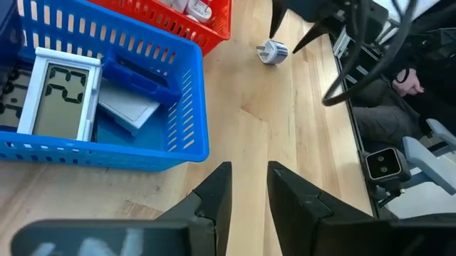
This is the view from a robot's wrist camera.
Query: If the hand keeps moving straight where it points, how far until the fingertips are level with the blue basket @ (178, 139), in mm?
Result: Looks like 75 millimeters.
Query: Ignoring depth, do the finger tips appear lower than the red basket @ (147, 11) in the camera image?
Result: Yes.
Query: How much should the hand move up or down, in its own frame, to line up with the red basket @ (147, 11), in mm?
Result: It's 88 millimeters up in the gripper's frame.
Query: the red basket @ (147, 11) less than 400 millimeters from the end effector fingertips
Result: yes
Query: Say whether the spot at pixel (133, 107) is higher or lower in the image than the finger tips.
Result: In the image, the spot at pixel (133, 107) appears higher than the finger tips.
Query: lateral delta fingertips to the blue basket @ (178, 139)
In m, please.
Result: 0.052 meters to the left, approximately.
